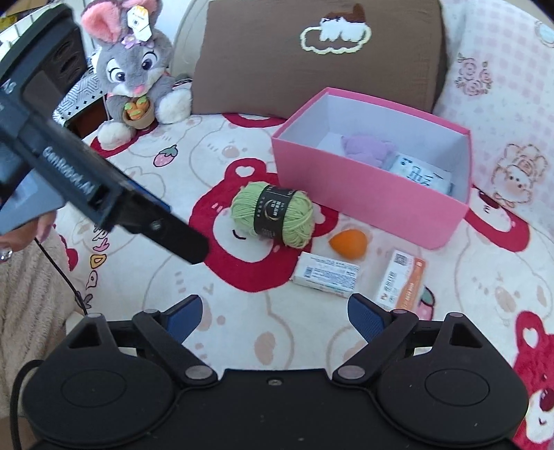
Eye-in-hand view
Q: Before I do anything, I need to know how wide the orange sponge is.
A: Around 4.4 cm across.
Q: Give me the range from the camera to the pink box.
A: The depth is 34.1 cm.
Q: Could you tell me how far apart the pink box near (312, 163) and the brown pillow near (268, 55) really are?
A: Approximately 33.6 cm.
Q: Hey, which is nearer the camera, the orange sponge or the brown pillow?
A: The orange sponge is closest.
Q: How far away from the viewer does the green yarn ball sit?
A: Around 32.6 cm.
